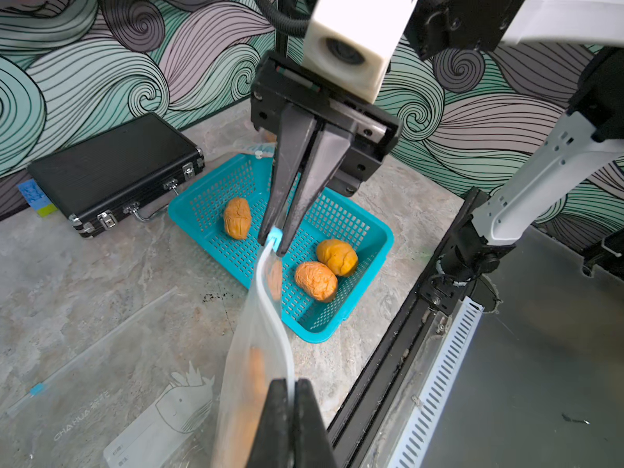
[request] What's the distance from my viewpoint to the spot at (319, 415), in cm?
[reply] Close to 7.5 centimeters.
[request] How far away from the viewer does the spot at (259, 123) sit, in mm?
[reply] 196 millimeters.
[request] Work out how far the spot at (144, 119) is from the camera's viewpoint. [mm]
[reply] About 619 millimeters from the camera.
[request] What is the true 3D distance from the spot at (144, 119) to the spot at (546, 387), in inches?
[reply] About 39.3 inches, straight-line.
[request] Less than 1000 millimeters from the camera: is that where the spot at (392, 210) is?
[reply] yes
